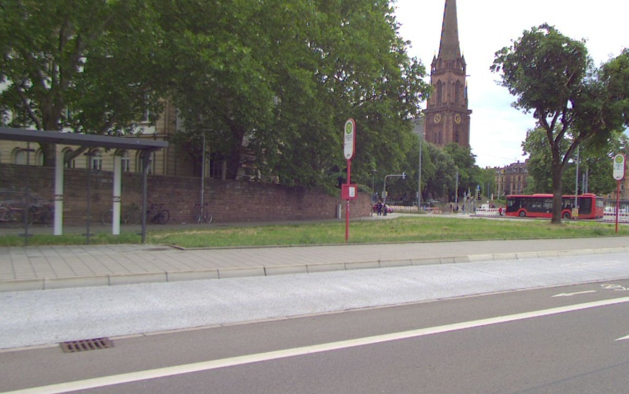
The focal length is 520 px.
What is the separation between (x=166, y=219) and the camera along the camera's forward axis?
25364mm

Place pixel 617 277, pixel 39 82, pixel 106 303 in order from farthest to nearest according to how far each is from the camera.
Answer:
pixel 39 82 → pixel 617 277 → pixel 106 303

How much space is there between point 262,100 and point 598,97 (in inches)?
705

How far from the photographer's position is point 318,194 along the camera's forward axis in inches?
1536

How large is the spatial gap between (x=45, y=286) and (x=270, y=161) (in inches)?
887

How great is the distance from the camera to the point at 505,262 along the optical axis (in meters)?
13.8

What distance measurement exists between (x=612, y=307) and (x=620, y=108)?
22.4 m

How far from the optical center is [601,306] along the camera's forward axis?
8267 mm

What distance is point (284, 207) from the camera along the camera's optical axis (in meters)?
34.6

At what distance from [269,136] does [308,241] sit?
589 inches

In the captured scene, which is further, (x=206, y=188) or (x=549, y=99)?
(x=549, y=99)

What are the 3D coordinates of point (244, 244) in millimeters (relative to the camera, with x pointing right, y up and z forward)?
(-1868, -1223, 14001)

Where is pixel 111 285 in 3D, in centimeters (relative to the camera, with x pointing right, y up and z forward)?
(-349, -147, 910)

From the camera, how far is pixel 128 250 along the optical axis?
12357 millimetres

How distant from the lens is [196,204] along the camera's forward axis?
27.1m

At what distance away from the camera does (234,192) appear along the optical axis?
1173 inches

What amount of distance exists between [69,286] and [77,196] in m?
13.9

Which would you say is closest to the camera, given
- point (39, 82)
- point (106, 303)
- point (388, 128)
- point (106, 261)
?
point (106, 303)

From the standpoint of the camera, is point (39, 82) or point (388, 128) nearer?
point (39, 82)

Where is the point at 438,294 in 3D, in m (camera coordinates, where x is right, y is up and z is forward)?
(2.23, -1.68, 9.31)

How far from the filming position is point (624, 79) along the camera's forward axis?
93.4ft

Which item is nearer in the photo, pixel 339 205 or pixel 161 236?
pixel 161 236

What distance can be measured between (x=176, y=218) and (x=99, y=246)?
1298cm
